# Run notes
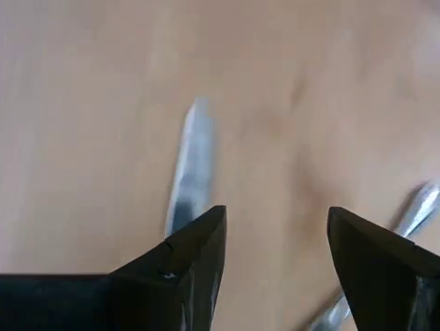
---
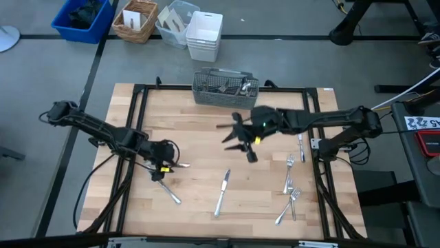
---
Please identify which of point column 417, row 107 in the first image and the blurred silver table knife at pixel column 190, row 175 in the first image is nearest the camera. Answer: the blurred silver table knife at pixel column 190, row 175 in the first image
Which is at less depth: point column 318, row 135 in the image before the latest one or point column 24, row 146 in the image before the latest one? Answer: point column 24, row 146 in the image before the latest one
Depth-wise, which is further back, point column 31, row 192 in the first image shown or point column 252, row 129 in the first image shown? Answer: point column 252, row 129 in the first image shown
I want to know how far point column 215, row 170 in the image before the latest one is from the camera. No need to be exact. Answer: about 17 cm
